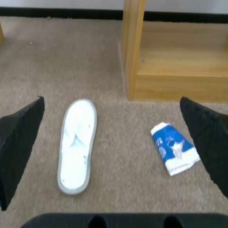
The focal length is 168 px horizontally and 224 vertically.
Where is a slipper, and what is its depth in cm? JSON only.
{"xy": [77, 145], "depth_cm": 47.0}
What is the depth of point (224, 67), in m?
0.578
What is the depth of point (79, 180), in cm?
41.0
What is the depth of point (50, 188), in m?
0.418
